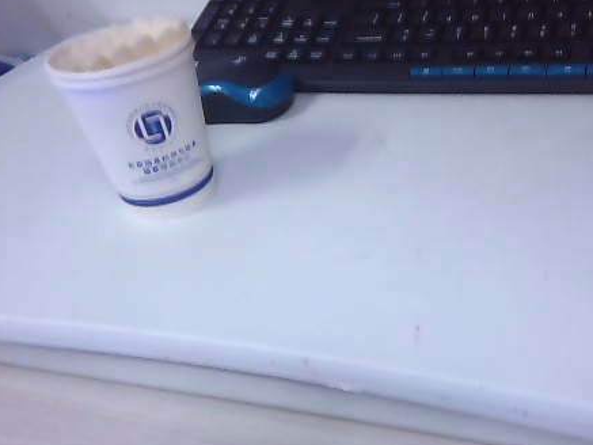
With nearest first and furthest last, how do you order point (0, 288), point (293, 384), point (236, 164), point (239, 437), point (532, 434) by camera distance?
point (532, 434)
point (293, 384)
point (239, 437)
point (0, 288)
point (236, 164)

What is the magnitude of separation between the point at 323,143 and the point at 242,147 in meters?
0.056

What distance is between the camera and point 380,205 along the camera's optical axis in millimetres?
331

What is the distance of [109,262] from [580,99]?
0.302 meters

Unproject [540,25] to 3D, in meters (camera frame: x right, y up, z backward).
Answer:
(0.166, 0.134, -0.416)

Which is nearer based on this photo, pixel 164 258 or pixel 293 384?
pixel 293 384

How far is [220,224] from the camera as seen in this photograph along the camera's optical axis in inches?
13.58

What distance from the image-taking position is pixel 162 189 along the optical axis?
34.3 centimetres

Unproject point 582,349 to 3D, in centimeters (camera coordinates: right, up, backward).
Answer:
(11.1, -4.9, -23.2)

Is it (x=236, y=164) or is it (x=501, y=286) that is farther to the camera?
(x=236, y=164)

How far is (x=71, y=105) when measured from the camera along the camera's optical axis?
316mm

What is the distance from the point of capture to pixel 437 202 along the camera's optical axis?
0.323m

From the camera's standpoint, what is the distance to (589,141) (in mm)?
345

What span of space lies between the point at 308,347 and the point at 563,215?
0.142m

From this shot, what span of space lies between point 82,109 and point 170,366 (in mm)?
132

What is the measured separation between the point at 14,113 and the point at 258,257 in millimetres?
340

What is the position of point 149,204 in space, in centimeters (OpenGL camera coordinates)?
(-8.1, 1.0, -34.9)

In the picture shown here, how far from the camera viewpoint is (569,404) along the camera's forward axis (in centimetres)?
21.7

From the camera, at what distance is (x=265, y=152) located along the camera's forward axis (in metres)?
0.403

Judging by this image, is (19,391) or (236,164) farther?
(236,164)

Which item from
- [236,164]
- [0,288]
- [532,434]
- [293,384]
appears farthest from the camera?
[236,164]

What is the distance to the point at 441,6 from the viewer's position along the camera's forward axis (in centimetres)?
46.0

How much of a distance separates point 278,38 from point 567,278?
31.9cm
